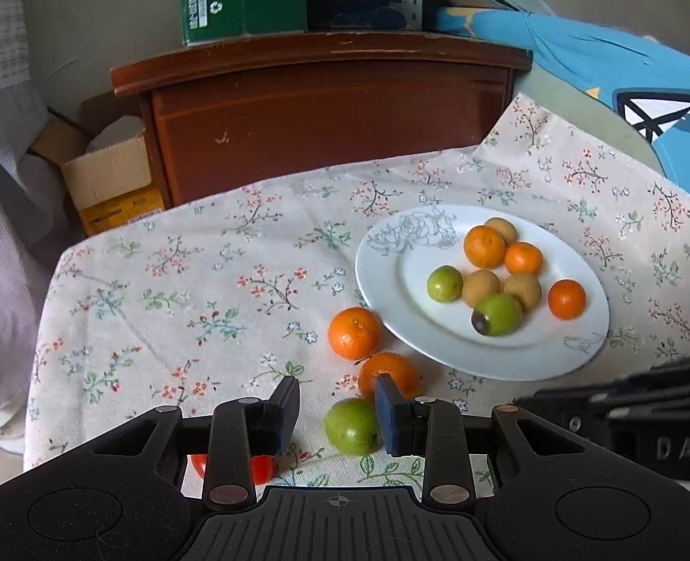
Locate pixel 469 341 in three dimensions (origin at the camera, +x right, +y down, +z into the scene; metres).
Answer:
(0.079, 0.039, 0.229)

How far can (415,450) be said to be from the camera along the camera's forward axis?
0.103m

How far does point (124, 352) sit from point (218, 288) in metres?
0.089

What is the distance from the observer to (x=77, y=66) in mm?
498

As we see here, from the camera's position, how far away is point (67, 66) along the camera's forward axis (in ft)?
1.596

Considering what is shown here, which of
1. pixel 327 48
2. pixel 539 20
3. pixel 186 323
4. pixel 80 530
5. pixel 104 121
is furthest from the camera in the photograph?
pixel 104 121

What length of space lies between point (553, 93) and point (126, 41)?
2.386 ft

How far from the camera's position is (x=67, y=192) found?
16.02 inches

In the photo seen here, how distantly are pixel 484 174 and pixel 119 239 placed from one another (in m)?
0.416

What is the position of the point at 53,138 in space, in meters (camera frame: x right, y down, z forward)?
(-0.449, -0.225, 0.424)

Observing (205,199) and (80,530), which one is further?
(205,199)

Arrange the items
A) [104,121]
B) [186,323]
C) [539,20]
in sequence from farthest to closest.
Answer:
[104,121]
[539,20]
[186,323]

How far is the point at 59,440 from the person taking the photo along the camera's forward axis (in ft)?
0.546

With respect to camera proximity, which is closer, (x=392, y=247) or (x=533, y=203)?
(x=392, y=247)

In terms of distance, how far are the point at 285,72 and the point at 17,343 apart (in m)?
0.487

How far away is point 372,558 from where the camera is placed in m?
0.042

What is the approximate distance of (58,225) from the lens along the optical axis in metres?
0.408

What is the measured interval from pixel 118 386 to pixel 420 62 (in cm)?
42.0

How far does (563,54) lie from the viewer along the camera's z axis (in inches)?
13.60

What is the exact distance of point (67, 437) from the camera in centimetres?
17.0

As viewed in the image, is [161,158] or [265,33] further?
[161,158]

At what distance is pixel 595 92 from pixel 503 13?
206mm

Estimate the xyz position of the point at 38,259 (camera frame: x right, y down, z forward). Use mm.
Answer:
(-409, -33, 380)
